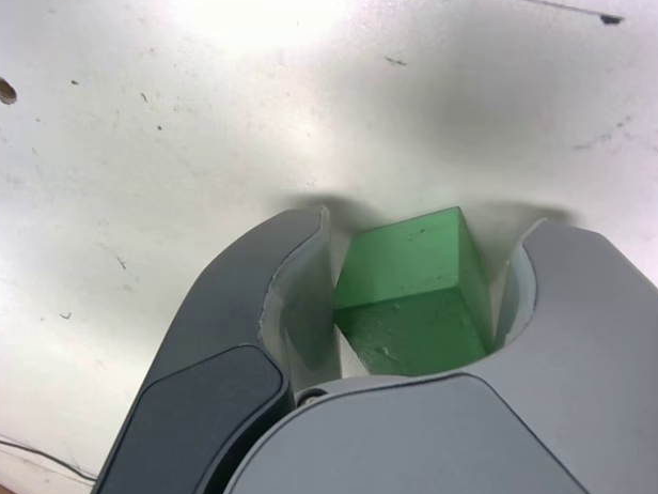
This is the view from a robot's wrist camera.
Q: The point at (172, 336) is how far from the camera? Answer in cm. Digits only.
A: 8.1
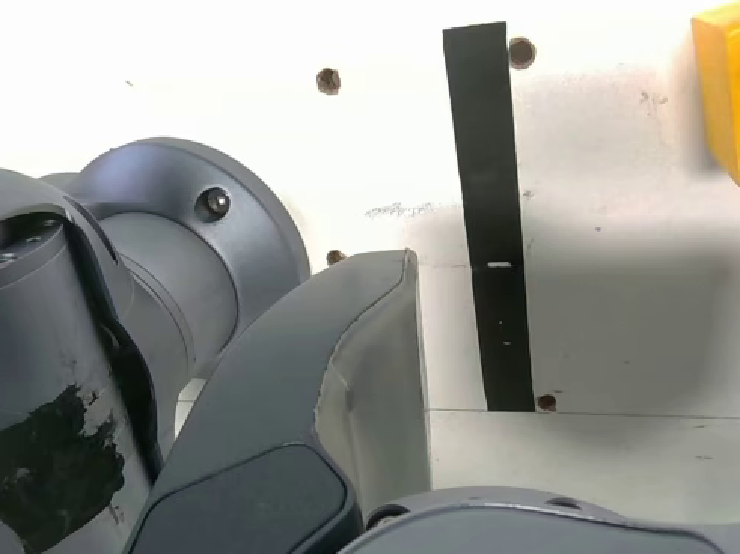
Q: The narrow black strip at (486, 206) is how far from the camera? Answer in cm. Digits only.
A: 20.8
